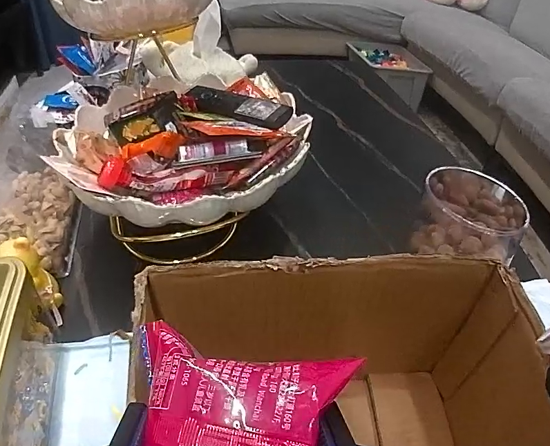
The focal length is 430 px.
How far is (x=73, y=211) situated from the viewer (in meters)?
0.503

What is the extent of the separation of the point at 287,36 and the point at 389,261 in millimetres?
1642

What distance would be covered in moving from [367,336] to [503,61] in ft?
4.151

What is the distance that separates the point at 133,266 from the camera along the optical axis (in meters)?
0.436

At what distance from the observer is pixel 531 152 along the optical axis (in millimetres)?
1051

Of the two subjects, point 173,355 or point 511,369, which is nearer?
point 173,355

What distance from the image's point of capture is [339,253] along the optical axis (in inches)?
18.42

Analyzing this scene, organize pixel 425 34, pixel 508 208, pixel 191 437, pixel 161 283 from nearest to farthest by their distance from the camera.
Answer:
pixel 191 437 → pixel 161 283 → pixel 508 208 → pixel 425 34

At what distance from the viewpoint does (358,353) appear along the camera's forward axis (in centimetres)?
30.6

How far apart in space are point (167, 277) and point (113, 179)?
0.601 feet

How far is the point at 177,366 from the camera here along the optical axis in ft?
0.334

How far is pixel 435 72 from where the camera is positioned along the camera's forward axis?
149.8 cm

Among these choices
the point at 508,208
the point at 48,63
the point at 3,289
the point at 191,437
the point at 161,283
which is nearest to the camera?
the point at 191,437

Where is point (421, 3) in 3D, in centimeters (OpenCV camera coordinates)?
(69.2, -104.9, 171.6)

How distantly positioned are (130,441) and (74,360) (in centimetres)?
30.6

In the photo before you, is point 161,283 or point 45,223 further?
point 45,223

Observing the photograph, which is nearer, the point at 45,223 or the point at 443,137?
the point at 45,223

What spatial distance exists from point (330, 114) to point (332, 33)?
1146mm

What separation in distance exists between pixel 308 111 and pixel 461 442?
0.582 metres

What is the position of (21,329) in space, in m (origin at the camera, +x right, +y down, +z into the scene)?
(-0.188, 0.073, 0.269)

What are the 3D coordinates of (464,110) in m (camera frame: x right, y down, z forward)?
(0.671, -0.423, 1.375)

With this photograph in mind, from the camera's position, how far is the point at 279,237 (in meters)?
0.480

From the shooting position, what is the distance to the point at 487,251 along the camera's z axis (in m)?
0.306
